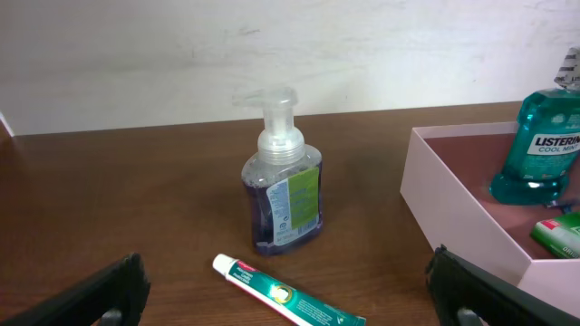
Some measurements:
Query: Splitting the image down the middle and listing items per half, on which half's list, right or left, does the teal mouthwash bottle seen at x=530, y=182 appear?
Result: right
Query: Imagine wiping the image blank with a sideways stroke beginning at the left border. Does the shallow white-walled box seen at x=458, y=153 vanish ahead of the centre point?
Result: no
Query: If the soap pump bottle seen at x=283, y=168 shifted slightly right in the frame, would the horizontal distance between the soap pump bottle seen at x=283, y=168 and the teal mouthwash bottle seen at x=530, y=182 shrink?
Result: yes
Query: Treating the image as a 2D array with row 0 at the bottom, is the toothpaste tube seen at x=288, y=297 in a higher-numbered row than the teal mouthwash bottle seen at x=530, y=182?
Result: no
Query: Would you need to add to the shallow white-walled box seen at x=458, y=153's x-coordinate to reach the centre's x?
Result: no
